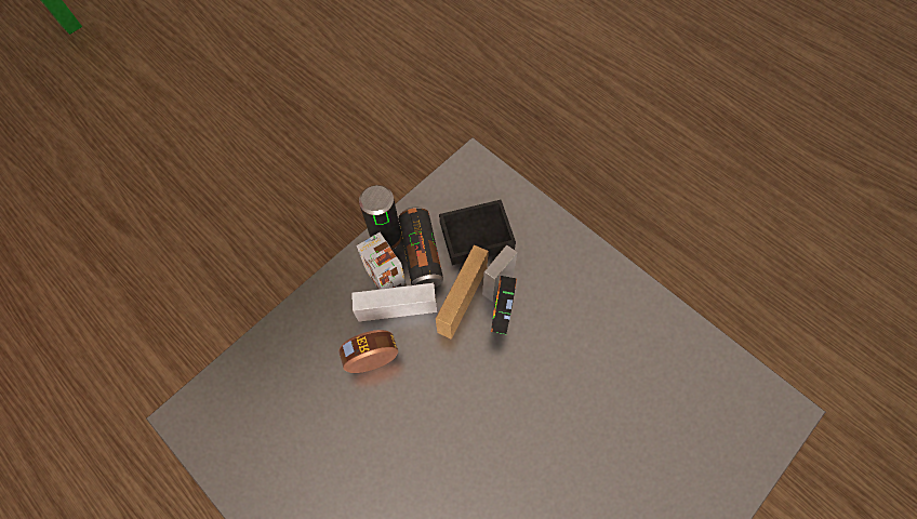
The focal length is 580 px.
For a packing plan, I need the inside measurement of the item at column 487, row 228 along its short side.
7 cm
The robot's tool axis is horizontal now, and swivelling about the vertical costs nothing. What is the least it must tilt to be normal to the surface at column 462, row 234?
90 deg
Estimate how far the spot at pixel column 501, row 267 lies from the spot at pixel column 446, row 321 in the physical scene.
12 cm
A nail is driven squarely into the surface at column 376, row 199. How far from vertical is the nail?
0 deg
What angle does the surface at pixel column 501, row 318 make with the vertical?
0 deg
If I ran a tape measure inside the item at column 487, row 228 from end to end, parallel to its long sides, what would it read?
10 cm
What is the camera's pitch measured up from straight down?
25 deg
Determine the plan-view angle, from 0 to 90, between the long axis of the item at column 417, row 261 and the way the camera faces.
11 deg
